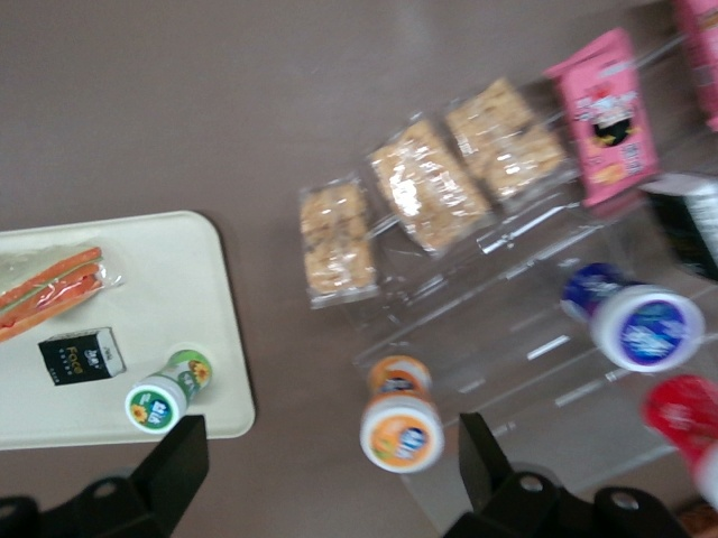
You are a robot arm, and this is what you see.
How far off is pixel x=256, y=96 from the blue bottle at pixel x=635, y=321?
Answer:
~0.366 metres
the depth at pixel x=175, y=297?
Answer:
~0.471 metres
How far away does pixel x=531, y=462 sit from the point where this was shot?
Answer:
~0.488 metres
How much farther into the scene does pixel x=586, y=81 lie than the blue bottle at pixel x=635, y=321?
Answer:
~0.061 metres
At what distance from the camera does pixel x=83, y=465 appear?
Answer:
~0.542 metres
